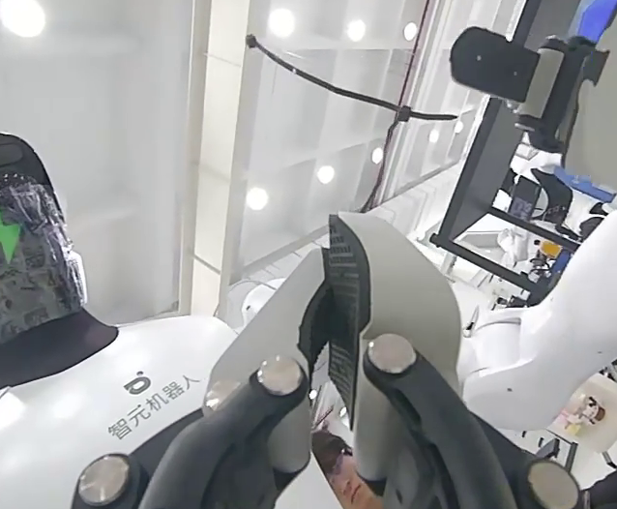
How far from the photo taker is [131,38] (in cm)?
277.0

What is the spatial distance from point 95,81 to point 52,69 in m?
0.250

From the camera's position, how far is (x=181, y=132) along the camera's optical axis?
3.368m

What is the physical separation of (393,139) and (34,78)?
11.994ft

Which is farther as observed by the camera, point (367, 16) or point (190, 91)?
point (367, 16)

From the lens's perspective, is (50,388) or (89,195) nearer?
(50,388)

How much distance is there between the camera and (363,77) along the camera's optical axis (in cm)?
434.9

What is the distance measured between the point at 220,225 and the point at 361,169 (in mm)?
2200

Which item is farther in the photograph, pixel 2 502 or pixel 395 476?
pixel 2 502

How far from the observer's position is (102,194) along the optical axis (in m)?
3.172

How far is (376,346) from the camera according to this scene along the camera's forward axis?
0.271 ft

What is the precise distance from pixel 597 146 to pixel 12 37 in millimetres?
2923

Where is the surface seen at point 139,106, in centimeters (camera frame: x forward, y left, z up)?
(304.6, 112.9, 94.2)

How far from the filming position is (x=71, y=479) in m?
0.342

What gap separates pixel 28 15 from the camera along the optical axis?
7.654 feet

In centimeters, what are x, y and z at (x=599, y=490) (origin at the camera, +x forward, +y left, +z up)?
(86.6, -55.2, -45.9)

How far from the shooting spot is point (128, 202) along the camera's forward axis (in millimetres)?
3350
